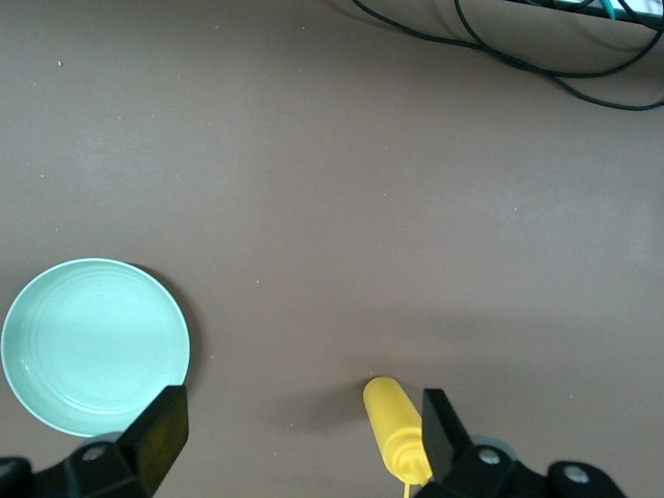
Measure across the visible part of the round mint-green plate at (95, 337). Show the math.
Actual size ≈ 19.6 cm
Opposite edges: (21, 401), (162, 287)
Apparent size = √((162 - 21)² + (401 - 287)²) = 181 px
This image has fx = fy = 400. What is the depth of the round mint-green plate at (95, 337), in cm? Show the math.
Distance from the camera = focal length · actual size / apparent size = 400 · 19.6 / 181 = 43.3 cm
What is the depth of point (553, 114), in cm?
47.8
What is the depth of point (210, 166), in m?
0.456
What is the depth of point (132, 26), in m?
0.443
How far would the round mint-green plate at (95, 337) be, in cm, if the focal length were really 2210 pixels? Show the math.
Distance from the camera = focal length · actual size / apparent size = 2210 · 19.6 / 181 = 239.3 cm
